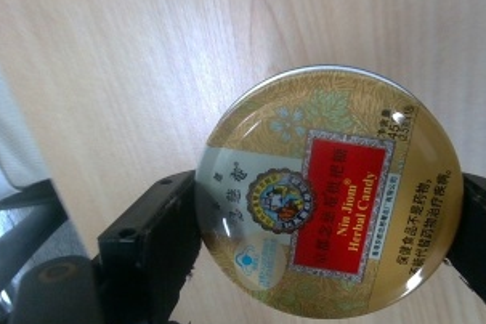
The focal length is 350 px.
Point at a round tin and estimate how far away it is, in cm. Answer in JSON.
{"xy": [329, 185], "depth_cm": 8.5}
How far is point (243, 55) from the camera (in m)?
0.15
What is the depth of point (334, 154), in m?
0.08
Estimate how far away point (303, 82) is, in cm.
8.0
